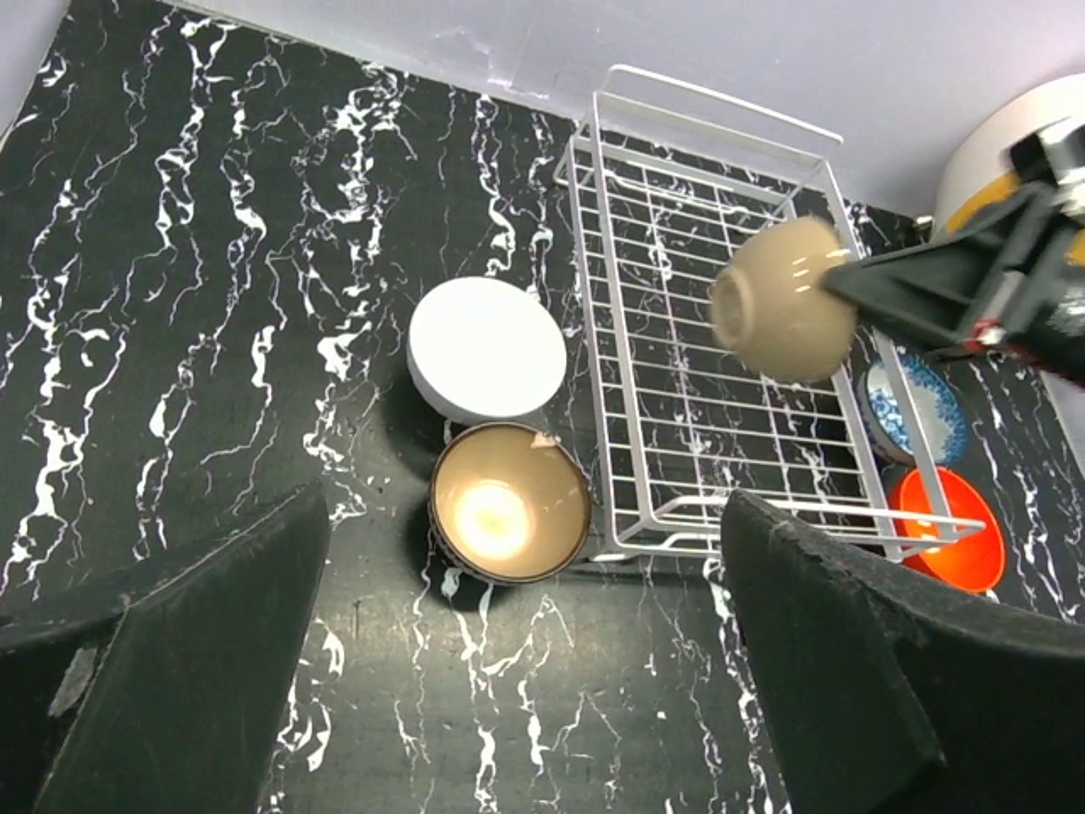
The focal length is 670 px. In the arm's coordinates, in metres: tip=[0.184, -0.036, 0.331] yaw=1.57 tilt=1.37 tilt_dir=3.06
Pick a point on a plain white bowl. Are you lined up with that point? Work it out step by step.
Plain white bowl: pixel (487, 355)
Where the gripper would land if lowered straight down: (349, 663)
Offset right in the image ≈ 0.065 m
Offset up in the image ≈ 0.205 m
Image right, in the arm's axes = (cos(yaw), sin(yaw)) = (cos(1.57), sin(1.57)) = (0.001, 1.000)
Image up, in the arm's axes = (-sin(yaw), cos(yaw)) = (-1.000, 0.001)
Move = offset right · image right + offset up · image up = 0.065 · (0.001, 1.000) + 0.205 · (-1.000, 0.001) = (-0.205, 0.065) m
Goal = tip + move = (0.184, -0.036) + (-0.205, 0.065) = (-0.021, 0.029) m
Length of the move = √((-0.205)² + 0.065²) = 0.215 m
Lined up (within 0.02 m)? 0.215 ≥ 0.02, so no
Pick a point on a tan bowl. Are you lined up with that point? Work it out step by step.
Tan bowl: pixel (511, 499)
Where the gripper would land if lowered straight down: (349, 663)
Offset right in the image ≈ 0.100 m
Offset up in the image ≈ 0.116 m
Image right, in the arm's axes = (cos(yaw), sin(yaw)) = (cos(1.57), sin(1.57)) = (0.001, 1.000)
Image up, in the arm's axes = (-sin(yaw), cos(yaw)) = (-1.000, 0.001)
Move = offset right · image right + offset up · image up = 0.100 · (0.001, 1.000) + 0.116 · (-1.000, 0.001) = (-0.116, 0.100) m
Goal = tip + move = (0.184, -0.036) + (-0.116, 0.100) = (0.068, 0.064) m
Length of the move = √((-0.116)² + 0.100²) = 0.153 m
Lined up (within 0.02 m)? 0.153 ≥ 0.02, so no
